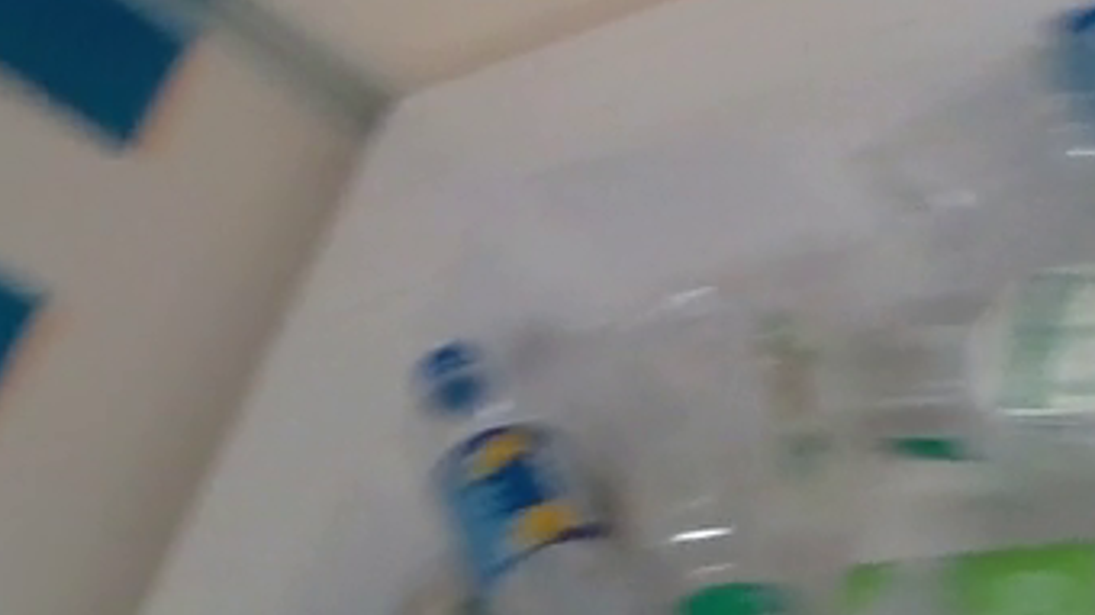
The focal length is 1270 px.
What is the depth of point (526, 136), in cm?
72.8
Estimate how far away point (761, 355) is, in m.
0.412
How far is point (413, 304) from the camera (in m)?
0.723
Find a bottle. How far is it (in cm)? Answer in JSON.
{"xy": [555, 577], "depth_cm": 42.4}
